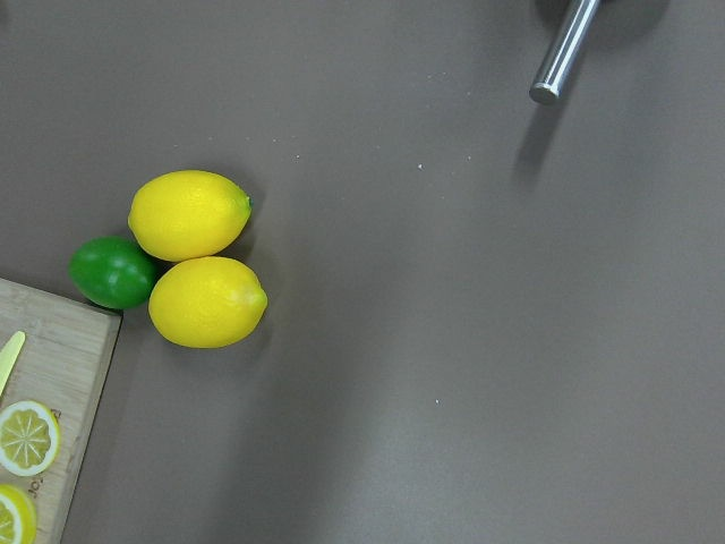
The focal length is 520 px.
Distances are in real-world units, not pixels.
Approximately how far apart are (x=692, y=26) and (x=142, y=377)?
49.6 cm

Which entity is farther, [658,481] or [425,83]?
[425,83]

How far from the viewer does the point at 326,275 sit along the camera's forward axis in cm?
40.6

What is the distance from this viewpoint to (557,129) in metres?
0.386

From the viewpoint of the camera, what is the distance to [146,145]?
0.442 metres

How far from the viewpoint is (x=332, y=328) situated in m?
0.401

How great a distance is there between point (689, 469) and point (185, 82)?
0.480 metres

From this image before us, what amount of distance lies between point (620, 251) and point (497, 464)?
0.572 feet

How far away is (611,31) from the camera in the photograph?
387 mm

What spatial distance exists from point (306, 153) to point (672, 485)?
354mm

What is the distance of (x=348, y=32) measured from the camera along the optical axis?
0.421 metres

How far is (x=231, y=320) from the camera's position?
1.185ft

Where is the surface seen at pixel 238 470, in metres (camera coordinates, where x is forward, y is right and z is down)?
(0.403, -0.096, 0.154)

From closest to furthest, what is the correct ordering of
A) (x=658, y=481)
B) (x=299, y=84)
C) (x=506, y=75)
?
1. (x=658, y=481)
2. (x=506, y=75)
3. (x=299, y=84)

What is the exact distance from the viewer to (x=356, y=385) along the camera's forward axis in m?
0.394

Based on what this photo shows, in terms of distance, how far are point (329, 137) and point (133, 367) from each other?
9.62 inches

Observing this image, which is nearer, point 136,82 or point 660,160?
point 660,160

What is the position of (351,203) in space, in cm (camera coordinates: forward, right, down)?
(40.8, -0.9, -5.2)

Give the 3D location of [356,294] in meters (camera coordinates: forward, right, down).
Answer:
(0.400, -0.006, 0.018)

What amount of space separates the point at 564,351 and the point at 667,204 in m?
0.127

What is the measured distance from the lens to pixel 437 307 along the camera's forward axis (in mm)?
389

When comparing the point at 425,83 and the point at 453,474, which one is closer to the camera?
the point at 453,474

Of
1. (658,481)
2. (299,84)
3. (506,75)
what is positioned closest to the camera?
(658,481)
